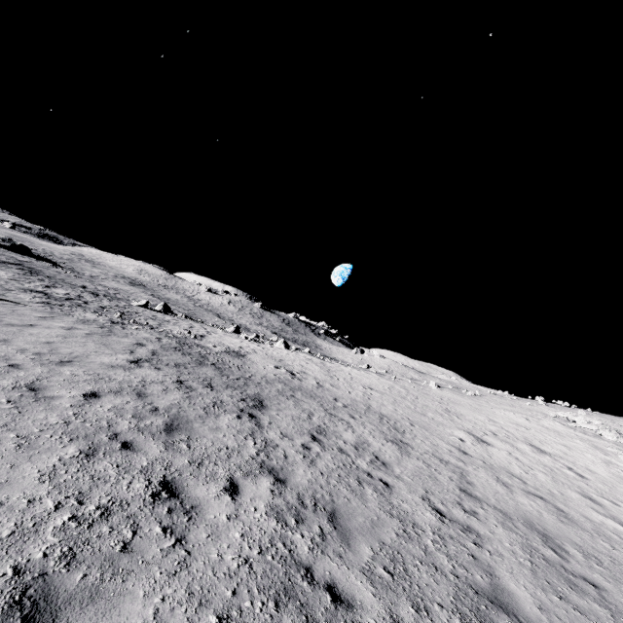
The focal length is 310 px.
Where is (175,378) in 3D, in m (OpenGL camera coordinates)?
(-4.56, -2.24, -10.47)

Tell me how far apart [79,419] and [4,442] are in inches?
52.5

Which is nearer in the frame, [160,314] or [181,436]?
[181,436]

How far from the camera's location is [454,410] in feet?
63.6

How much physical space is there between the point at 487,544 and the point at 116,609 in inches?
261

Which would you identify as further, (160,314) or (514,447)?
(160,314)

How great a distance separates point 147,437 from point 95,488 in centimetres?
180

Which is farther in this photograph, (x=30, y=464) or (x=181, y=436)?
(x=181, y=436)

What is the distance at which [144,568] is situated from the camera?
11.2 feet

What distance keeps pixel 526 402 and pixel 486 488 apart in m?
20.4

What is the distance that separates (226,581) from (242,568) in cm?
30

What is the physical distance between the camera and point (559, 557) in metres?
6.66

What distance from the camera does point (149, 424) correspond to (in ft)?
21.7

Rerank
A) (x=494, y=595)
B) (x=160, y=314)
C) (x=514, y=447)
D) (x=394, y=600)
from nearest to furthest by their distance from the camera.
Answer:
(x=394, y=600), (x=494, y=595), (x=514, y=447), (x=160, y=314)

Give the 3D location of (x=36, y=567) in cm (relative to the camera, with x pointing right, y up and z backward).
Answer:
(-267, -248, -302)

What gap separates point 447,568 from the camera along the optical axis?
5172mm

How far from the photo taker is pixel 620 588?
6.19 metres

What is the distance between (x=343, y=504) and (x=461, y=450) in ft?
28.1

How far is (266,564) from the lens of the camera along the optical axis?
4.04m

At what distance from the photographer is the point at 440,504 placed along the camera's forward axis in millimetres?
7410

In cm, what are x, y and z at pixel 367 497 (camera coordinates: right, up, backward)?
(120, -399, -667)

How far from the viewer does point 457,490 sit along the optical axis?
8562 millimetres

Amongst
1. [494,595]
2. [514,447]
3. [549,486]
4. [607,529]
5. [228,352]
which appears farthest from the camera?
[228,352]
